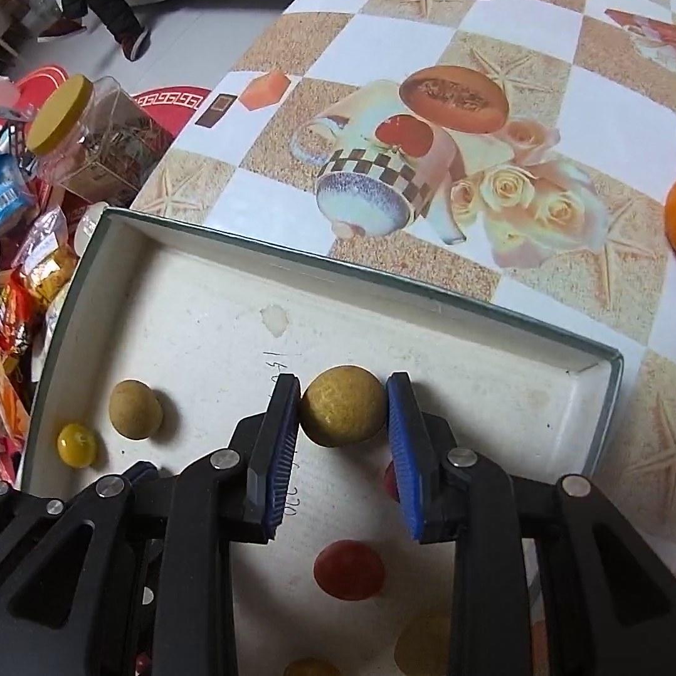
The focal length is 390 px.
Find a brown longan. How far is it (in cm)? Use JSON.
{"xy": [344, 405], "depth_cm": 10.9}
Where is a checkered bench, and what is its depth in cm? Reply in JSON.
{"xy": [570, 125], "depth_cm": 14.2}
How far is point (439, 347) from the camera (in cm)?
13.1
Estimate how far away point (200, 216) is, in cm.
17.9
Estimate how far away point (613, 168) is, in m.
0.131
